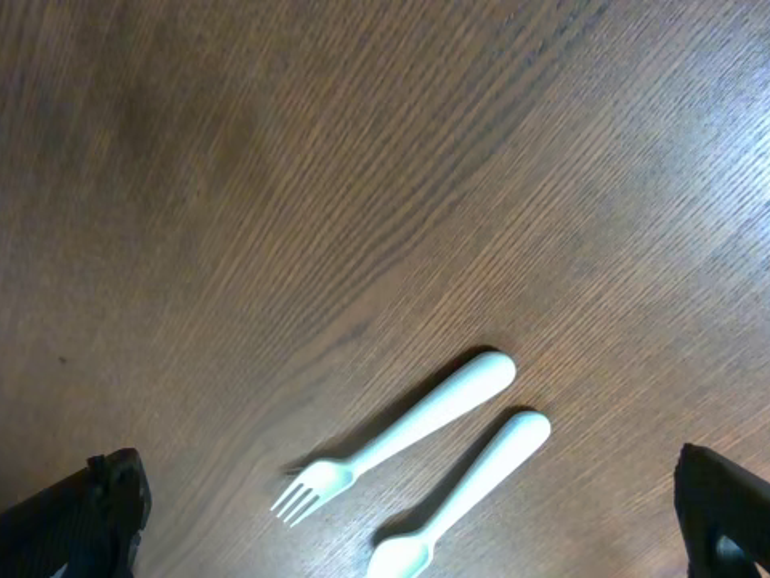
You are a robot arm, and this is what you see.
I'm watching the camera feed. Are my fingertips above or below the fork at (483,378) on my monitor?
Below.
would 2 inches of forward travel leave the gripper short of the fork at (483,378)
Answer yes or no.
Yes.
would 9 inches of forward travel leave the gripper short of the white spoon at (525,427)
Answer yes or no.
No.
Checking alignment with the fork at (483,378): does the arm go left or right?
right
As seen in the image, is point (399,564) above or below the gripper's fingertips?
Below.
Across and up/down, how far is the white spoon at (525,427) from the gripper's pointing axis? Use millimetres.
right by 63, down by 101
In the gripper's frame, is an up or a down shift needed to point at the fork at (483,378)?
down
